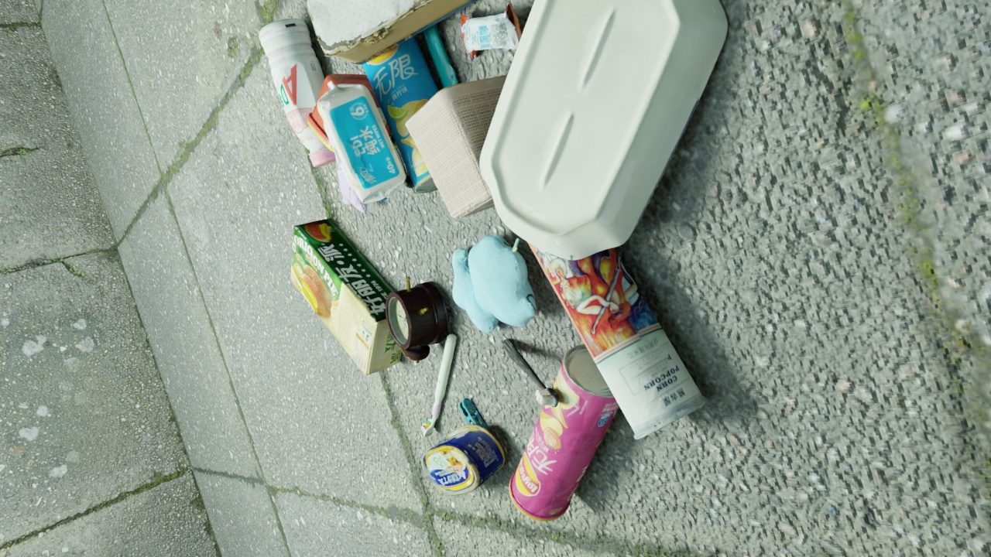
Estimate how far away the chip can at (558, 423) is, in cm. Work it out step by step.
Edge pixels: (596, 365), (520, 512)
Actual span parallel to the image plane ≈ 17.2 cm
Span in pixels = √((596 - 520)² + (512 - 365)²) = 165 px
Focal length ≈ 710 px
Distance from the camera = focal length · actual span / span in pixels = 710 · 17.2 / 165 = 74.0 cm
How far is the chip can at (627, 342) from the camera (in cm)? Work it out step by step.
Edge pixels: (532, 244), (640, 439)
Actual span parallel to the image plane ≈ 20.1 cm
Span in pixels = √((640 - 532)² + (439 - 244)²) = 223 px
Distance from the camera = focal length · actual span / span in pixels = 710 · 20.1 / 223 = 64.0 cm
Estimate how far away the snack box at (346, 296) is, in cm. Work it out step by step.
Edge pixels: (295, 225), (400, 360)
Actual span parallel to the image plane ≈ 25.5 cm
Span in pixels = √((400 - 295)² + (360 - 225)²) = 171 px
Distance from the camera = focal length · actual span / span in pixels = 710 · 25.5 / 171 = 105.9 cm
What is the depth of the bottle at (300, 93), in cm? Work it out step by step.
Edge pixels: (279, 20), (326, 164)
Actual span parallel to the image plane ≈ 21.2 cm
Span in pixels = √((326 - 279)² + (164 - 20)²) = 151 px
Distance from the camera = focal length · actual span / span in pixels = 710 · 21.2 / 151 = 99.7 cm
